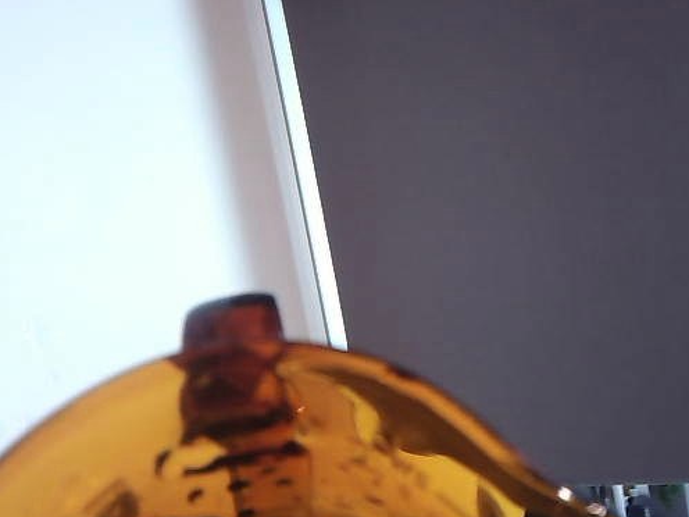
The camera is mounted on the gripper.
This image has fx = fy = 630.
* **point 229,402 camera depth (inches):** 2.7
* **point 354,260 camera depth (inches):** 19.7
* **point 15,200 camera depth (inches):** 11.1
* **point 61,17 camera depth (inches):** 12.8
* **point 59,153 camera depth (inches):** 12.1
